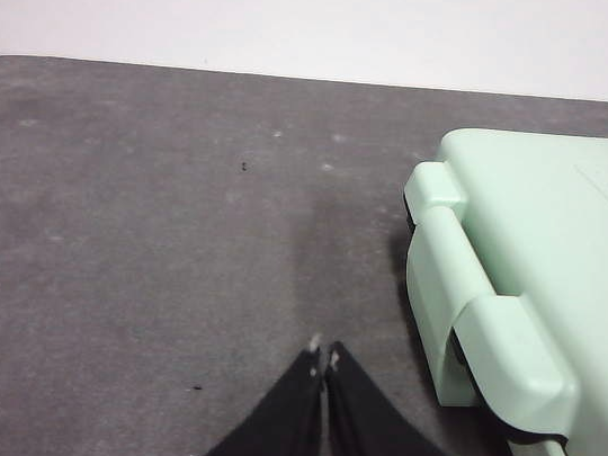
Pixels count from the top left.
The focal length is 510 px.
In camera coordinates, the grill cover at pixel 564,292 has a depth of 19.4 cm.
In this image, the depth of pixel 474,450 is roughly 22.9 cm.
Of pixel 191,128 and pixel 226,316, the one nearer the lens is pixel 226,316.
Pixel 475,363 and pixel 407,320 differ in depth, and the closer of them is pixel 475,363.
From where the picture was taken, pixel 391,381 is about 26.0 cm away.
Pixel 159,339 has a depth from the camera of 27.2 cm.
